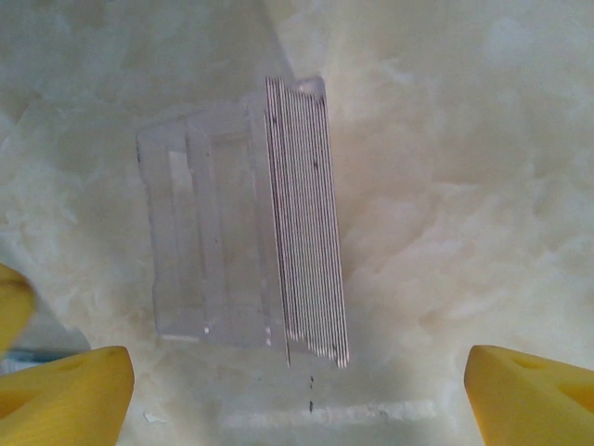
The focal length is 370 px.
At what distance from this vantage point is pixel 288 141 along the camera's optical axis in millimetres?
117

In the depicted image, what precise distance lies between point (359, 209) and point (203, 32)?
13.9cm

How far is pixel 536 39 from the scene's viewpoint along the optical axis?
0.533 feet

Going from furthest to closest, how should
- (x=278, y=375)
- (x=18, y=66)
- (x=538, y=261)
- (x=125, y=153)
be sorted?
1. (x=18, y=66)
2. (x=125, y=153)
3. (x=278, y=375)
4. (x=538, y=261)

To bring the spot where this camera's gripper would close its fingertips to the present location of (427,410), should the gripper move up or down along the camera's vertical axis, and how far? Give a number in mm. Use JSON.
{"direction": "down", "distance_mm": 59}

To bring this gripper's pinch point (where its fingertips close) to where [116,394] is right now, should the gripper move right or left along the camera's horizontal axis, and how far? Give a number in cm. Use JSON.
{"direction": "left", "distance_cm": 4.4}

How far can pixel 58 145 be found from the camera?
10.00 inches

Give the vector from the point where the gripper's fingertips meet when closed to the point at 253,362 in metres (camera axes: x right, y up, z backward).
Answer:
(-0.026, -0.045, -0.123)

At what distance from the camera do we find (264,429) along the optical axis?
0.217 metres

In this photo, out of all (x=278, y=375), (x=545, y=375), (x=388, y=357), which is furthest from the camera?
(x=278, y=375)

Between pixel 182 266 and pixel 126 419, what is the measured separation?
0.392 ft

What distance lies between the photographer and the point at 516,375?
7.4 cm

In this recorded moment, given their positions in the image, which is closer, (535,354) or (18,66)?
(535,354)

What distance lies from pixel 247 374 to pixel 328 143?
0.522ft

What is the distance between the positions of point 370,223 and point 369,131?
4.7cm

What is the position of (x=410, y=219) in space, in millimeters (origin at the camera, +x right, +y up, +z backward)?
(57, 4, -184)

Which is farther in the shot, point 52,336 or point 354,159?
point 52,336

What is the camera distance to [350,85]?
7.45 inches

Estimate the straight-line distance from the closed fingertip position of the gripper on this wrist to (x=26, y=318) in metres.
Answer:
0.092

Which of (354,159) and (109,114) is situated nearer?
(354,159)

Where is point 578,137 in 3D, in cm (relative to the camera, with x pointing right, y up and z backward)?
(12.5, 4.0, -16.0)

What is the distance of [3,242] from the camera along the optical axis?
0.909 ft

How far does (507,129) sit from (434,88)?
39 mm

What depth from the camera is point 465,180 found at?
0.574ft

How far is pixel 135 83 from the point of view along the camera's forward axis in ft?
0.756

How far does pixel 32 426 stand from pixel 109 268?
0.203 metres

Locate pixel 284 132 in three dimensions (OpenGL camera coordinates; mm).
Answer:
(-4, 30, -117)
